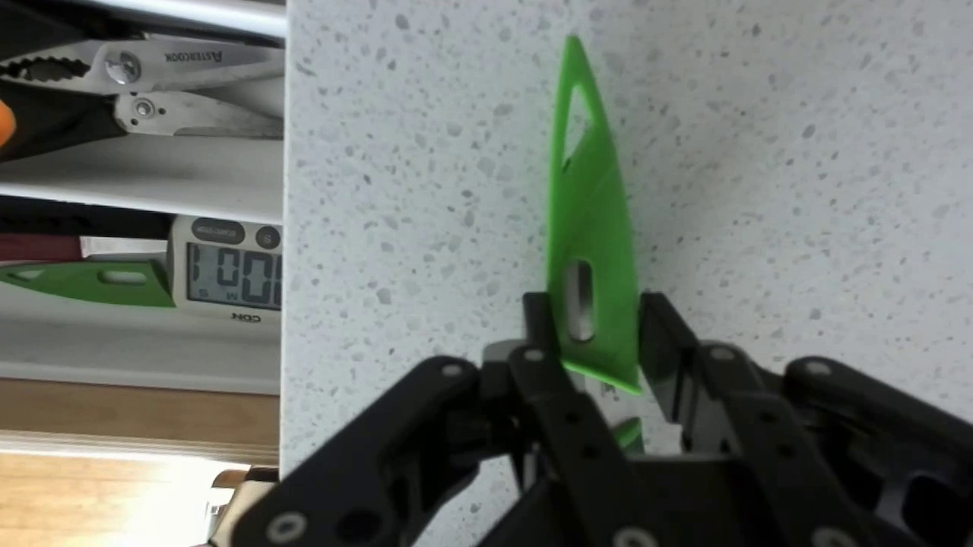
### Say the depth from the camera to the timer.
12.2 inches

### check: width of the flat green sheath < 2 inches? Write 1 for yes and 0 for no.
1

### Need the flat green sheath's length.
3.6 inches

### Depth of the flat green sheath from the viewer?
5.9 inches

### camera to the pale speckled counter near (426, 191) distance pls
6.5 inches

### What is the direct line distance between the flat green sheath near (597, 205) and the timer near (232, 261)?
9.2 inches

